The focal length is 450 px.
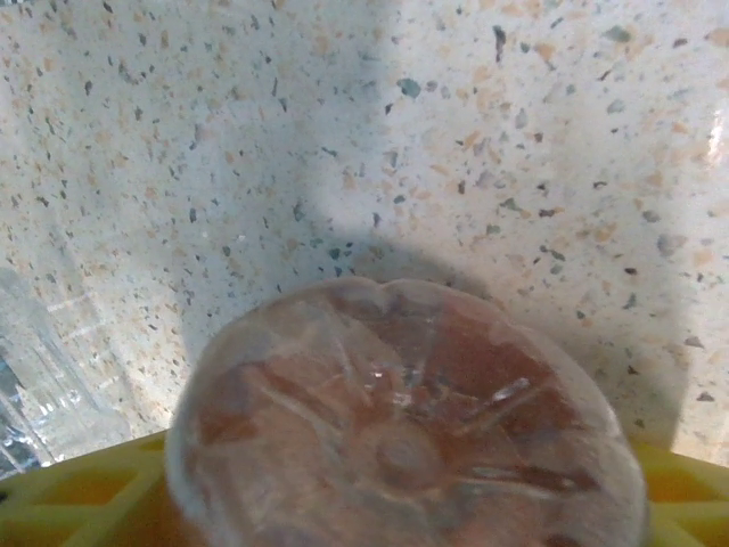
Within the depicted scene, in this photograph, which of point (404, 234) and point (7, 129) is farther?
point (7, 129)

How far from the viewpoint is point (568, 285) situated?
77mm

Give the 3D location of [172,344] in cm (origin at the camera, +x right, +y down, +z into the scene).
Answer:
(-5.8, 2.0, 13.4)

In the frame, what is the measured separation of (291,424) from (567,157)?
5.9 centimetres

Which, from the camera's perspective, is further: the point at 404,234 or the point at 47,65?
the point at 47,65

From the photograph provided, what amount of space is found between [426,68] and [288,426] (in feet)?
0.204

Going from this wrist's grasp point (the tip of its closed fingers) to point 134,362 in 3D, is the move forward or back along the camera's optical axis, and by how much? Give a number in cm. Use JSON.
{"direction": "forward", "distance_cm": 5.3}

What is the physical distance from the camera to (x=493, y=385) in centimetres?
6.7

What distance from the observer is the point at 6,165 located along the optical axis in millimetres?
144

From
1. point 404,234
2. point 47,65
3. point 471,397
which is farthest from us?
point 47,65

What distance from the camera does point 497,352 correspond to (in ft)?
0.227

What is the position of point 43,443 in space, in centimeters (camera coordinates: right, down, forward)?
(-14.7, 7.6, 20.1)

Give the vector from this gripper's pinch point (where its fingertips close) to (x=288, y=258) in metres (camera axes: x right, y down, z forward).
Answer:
(-0.019, -0.039, 0.010)

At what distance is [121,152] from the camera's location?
0.117m

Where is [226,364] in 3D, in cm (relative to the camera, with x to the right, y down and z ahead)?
(-2.2, 1.4, 7.0)

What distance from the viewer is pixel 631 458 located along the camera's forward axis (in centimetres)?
6.5

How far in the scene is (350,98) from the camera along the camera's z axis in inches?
3.31

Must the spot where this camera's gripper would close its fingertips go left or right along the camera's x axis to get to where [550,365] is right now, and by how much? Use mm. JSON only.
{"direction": "right", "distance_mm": 27}

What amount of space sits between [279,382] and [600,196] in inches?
2.29

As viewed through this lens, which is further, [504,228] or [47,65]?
[47,65]

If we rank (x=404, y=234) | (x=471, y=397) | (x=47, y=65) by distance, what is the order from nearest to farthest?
1. (x=471, y=397)
2. (x=404, y=234)
3. (x=47, y=65)

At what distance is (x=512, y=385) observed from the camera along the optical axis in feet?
0.219

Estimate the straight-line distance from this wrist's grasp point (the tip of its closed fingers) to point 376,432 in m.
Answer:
0.031

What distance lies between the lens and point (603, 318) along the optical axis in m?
0.076
